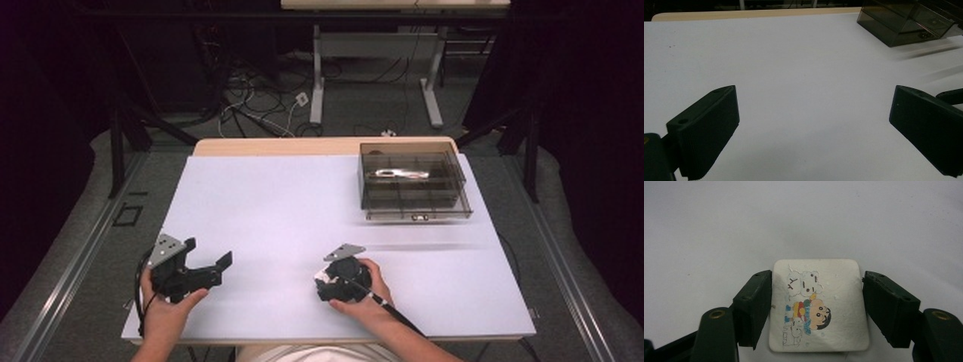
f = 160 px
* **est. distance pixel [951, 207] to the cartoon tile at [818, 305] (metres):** 0.15
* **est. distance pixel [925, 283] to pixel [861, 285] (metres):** 0.06
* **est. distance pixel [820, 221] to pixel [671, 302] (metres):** 0.12
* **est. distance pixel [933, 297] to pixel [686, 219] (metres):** 0.20
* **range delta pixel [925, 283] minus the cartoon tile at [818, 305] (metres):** 0.03
